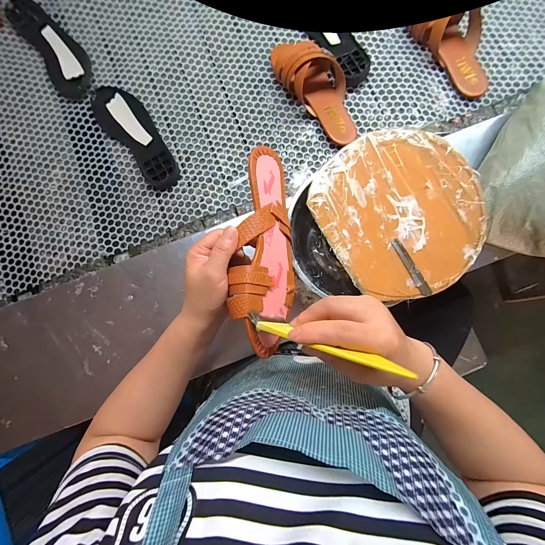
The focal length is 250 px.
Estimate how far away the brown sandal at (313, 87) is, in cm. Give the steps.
Endpoints: (275, 46), (356, 137)
Actual size ≈ 22.1 cm
Size in pixels = √((356 − 275)² + (137 − 46)²) = 122 px
Depth = focal length × actual size ÷ size in pixels = 250 × 22.1 ÷ 122 = 45.3 cm
